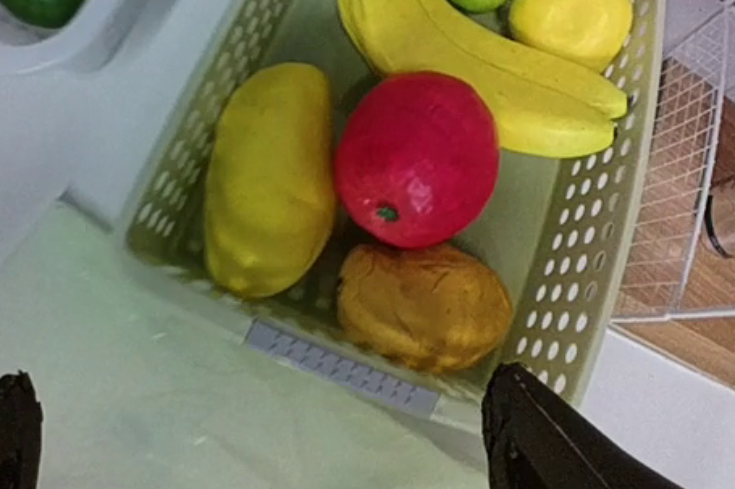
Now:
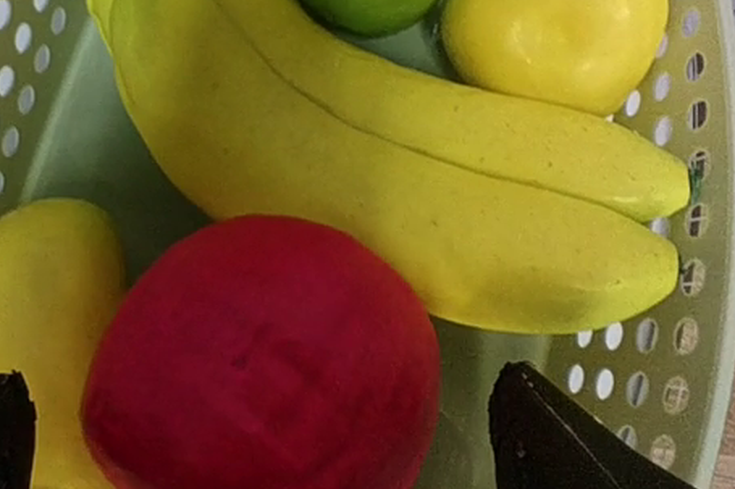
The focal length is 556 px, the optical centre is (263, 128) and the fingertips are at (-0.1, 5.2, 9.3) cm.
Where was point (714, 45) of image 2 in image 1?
[650, 41]
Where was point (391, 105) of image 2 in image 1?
[481, 43]
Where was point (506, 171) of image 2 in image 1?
[535, 80]
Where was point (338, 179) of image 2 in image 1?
[454, 70]
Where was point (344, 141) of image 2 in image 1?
[457, 54]
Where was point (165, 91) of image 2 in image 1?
[380, 12]
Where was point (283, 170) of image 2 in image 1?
[432, 58]
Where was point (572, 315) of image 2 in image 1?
[560, 142]
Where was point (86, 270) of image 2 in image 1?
[323, 96]
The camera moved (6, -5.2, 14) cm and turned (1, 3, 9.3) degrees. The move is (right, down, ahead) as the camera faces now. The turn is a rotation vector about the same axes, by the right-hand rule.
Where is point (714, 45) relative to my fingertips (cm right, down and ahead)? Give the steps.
In image 1: (650, 41)
Lens distortion: too large to triangulate
Depth ≈ 11.7 cm
Right of the camera ≈ 12.4 cm
Down from the camera ≈ -2.3 cm
From the fingertips = (right, down, depth) − fingertips = (12.4, -2.3, 11.7) − (-0.1, 5.2, 9.3) = (12.5, -7.5, 2.4) cm
Between the fingers? no
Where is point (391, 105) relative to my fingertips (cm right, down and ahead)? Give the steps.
In image 1: (481, 43)
Lens distortion: too large to triangulate
Depth ≈ 14.3 cm
Right of the camera = (x − centre x) × depth / focal length = (391 − 263) × 14.3 / 556 = 3.3 cm
Down from the camera = (y − centre y) × depth / focal length = (105 − 128) × 14.3 / 556 = -0.6 cm
From the fingertips = (right, down, depth) − fingertips = (3.3, -0.6, 14.3) − (-0.1, 5.2, 9.3) = (3.4, -5.8, 5.0) cm
Between the fingers? no
